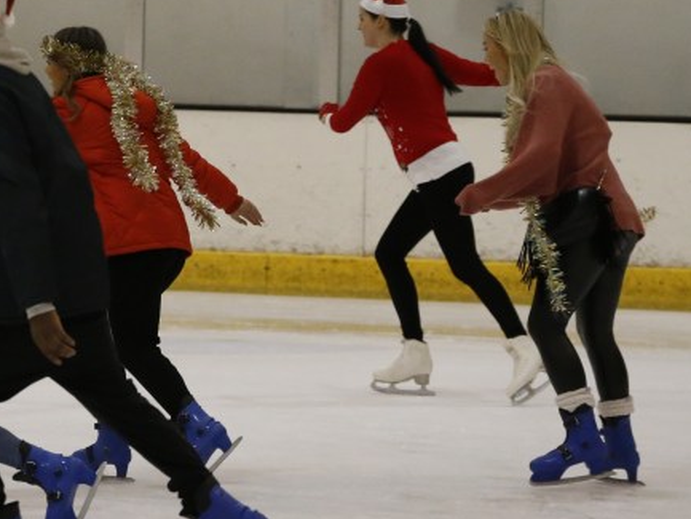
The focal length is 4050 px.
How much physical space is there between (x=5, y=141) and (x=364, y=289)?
1638cm

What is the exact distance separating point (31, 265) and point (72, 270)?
0.37 m

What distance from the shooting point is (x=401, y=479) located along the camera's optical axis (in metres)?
12.2

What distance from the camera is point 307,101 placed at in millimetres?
27446

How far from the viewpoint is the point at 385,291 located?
953 inches

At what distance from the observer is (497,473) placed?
495 inches

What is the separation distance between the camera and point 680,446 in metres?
13.8

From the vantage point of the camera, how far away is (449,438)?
14.0 m

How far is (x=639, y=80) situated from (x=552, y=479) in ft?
52.5

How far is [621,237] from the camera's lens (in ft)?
39.8

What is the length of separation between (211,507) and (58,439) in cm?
482

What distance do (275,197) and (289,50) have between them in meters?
3.70

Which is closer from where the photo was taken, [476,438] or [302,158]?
[476,438]

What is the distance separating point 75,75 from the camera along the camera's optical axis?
11788 mm

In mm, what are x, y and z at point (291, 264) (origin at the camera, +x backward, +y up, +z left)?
(-24592, -29, 329)

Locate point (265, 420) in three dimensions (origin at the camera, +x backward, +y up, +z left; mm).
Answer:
(-14564, -579, 287)

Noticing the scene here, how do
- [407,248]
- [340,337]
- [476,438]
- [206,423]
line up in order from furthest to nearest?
[340,337]
[407,248]
[476,438]
[206,423]

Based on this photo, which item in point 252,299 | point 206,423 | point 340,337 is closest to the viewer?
point 206,423

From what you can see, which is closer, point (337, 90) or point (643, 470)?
point (643, 470)

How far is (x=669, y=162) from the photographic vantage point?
23879 mm

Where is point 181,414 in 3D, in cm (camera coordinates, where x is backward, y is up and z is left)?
(-1174, -45, 48)

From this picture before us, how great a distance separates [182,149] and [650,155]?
1190 centimetres

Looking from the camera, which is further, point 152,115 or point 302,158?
point 302,158
